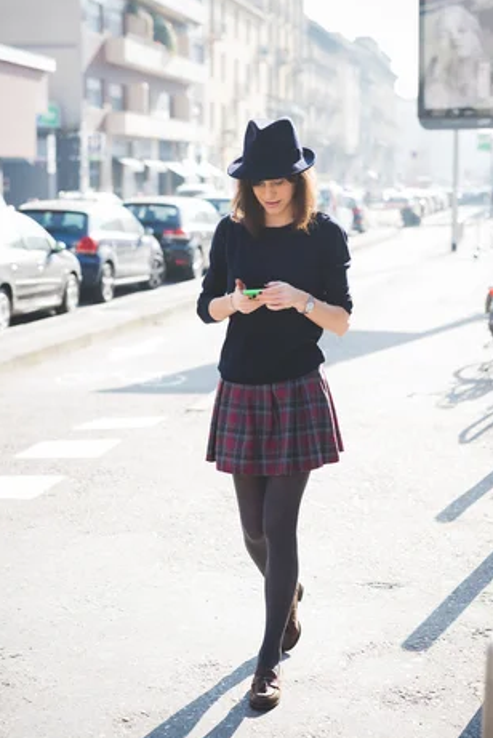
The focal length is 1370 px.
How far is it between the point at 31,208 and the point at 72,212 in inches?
27.4

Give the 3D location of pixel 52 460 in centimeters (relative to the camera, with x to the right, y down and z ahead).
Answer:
(-122, 57, 864)

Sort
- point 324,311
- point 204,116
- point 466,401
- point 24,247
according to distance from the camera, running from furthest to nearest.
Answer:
point 204,116
point 24,247
point 466,401
point 324,311

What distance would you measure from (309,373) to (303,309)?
292 millimetres

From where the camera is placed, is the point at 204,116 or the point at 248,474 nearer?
the point at 248,474

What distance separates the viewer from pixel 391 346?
609 inches

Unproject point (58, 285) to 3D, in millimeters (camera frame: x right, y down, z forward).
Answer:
(-2554, -1131, 18623)

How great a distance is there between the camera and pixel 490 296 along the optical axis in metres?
13.6

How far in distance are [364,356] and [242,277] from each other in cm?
1001

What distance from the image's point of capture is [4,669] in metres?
4.72

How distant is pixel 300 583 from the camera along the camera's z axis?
5317 millimetres

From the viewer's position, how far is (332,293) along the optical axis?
4.56 metres

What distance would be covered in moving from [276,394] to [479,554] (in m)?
2.18

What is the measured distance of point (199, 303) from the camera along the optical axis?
15.8ft

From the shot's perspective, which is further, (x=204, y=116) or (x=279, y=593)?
(x=204, y=116)

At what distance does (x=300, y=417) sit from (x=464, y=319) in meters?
14.6

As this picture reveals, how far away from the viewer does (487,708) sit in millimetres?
2440

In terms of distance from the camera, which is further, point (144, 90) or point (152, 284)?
point (144, 90)

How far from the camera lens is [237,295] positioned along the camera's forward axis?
4331 millimetres

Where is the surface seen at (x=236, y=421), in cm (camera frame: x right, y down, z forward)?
(-3, 18, 454)

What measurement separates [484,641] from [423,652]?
0.27 meters

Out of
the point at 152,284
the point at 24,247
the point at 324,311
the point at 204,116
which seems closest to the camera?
the point at 324,311

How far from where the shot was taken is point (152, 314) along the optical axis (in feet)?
60.9
